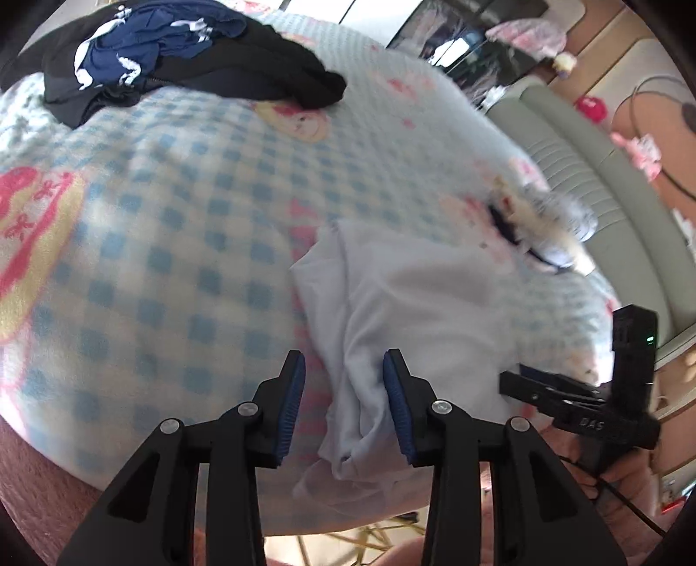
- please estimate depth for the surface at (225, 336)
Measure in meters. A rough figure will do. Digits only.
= 0.13
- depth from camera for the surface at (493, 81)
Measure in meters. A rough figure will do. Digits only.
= 1.45
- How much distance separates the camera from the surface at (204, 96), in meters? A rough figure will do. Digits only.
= 0.22
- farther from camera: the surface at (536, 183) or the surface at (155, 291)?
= surface at (536, 183)
